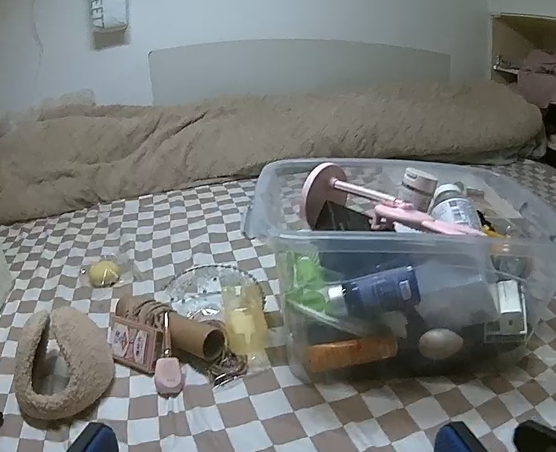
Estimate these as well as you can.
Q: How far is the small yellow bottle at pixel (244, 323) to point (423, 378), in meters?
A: 0.190 m.
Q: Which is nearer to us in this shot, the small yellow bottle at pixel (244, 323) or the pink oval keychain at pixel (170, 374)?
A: The pink oval keychain.
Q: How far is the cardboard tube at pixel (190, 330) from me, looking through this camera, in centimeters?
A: 35.3 cm.
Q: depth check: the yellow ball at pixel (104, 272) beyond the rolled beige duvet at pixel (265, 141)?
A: No.
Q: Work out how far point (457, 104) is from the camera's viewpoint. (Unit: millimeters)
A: 1082 mm.
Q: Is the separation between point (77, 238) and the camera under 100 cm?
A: Yes.
